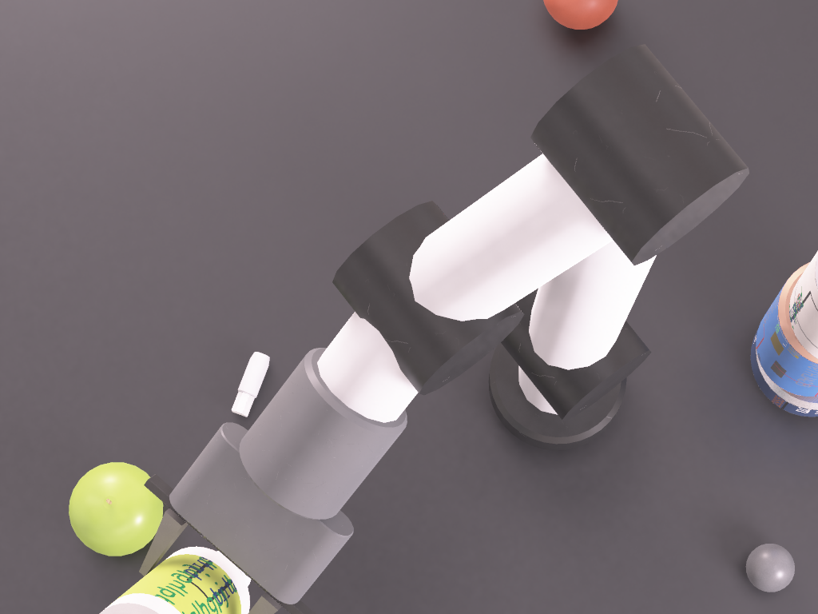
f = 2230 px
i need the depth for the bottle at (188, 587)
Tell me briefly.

The depth is 1.31 m.

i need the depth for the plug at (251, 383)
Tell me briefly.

The depth is 1.59 m.

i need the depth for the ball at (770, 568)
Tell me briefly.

The depth is 1.54 m.

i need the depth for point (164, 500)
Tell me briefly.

The depth is 1.33 m.

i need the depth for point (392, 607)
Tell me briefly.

The depth is 1.57 m.

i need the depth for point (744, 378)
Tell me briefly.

The depth is 1.60 m.

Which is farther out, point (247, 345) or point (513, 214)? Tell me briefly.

Point (247, 345) is deeper.

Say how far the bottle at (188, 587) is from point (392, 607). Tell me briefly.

Around 0.28 m, point to point.

